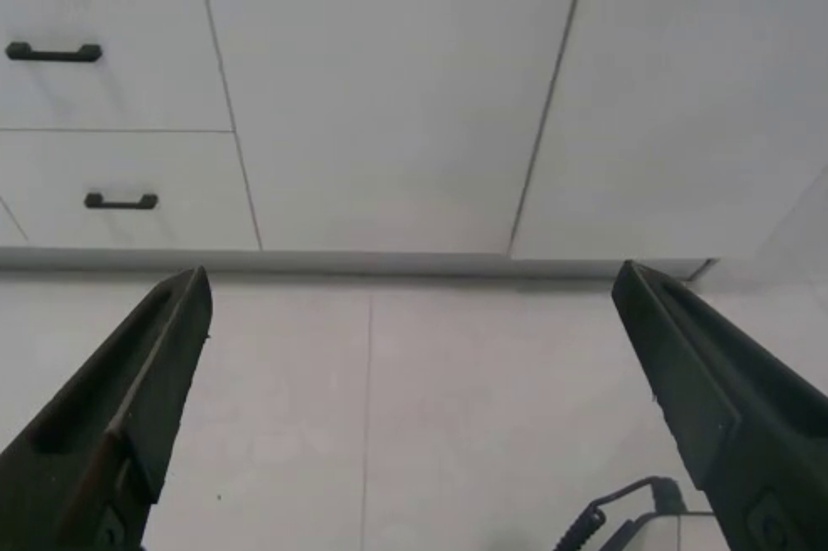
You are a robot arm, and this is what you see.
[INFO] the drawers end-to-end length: 350mm
